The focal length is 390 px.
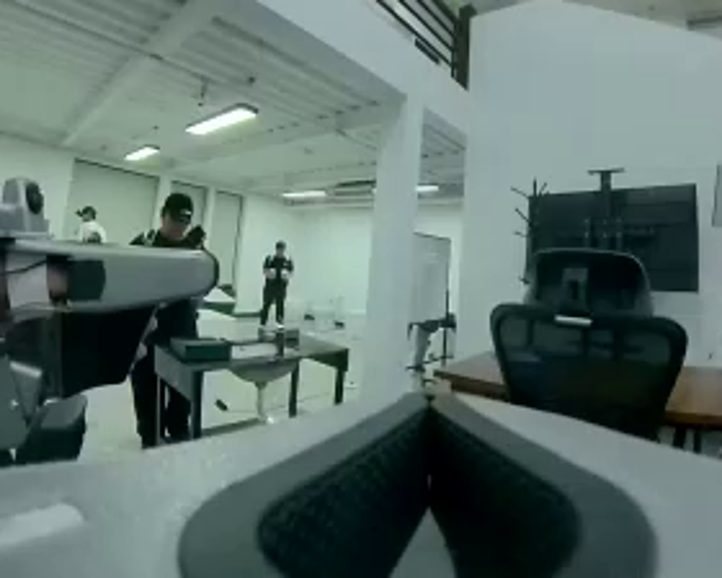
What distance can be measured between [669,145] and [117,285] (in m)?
2.991

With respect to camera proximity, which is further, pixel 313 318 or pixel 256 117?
pixel 313 318

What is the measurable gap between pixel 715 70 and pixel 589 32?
1.064m

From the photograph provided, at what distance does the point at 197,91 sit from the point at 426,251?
262.4cm

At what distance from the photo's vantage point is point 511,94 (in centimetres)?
280.2

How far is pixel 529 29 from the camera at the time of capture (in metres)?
2.646

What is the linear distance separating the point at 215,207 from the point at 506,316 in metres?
6.372

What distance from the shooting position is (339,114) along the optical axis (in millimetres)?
3495

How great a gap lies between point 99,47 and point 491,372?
3.389 m

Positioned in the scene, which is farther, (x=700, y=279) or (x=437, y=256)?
(x=437, y=256)

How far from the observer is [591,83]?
2344mm

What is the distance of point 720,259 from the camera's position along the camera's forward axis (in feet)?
5.753

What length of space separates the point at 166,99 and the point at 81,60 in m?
0.886

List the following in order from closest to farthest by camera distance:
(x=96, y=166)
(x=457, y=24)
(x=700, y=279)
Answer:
(x=700, y=279)
(x=457, y=24)
(x=96, y=166)

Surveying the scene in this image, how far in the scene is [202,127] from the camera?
334.5 centimetres

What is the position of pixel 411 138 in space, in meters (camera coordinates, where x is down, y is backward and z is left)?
(-1.060, -2.589, -0.340)

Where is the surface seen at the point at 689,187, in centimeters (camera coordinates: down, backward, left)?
(-53.3, -179.8, -199.2)

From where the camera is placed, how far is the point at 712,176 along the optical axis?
1.811 m

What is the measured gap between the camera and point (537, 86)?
103.95 inches

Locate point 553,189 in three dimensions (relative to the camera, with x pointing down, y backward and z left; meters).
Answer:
(-0.700, -2.579, -1.418)

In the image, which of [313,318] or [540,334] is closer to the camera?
[540,334]

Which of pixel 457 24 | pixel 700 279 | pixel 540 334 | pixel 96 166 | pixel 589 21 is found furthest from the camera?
pixel 96 166

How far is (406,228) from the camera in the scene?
2.654 m
